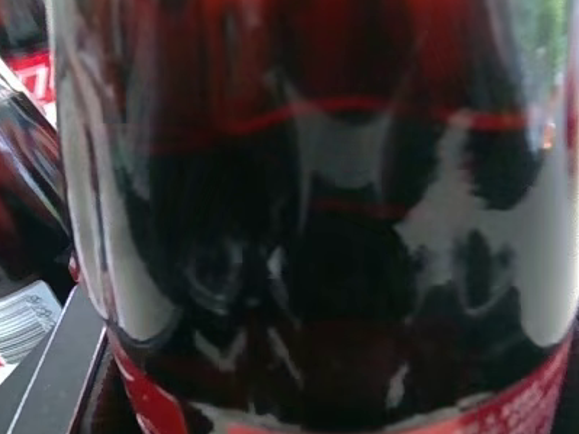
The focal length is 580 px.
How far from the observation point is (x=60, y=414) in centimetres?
5.8

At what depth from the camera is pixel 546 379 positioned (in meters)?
0.062

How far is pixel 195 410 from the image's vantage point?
0.055m

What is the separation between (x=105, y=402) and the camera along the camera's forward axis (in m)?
0.063

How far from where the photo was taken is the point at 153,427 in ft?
0.195

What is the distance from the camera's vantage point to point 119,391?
0.217 ft

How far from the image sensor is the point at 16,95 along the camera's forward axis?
4.66 inches

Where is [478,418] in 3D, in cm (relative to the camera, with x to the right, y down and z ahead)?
(1.8, 2.0, 5.7)

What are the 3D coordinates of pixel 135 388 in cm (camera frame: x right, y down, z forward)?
(-1.6, 1.8, 5.9)

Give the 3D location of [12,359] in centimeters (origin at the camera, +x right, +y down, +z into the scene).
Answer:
(-6.0, 3.1, 11.8)

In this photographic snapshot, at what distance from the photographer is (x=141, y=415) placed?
6.1 cm

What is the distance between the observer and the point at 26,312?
117 millimetres

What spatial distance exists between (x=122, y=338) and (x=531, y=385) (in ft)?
0.138
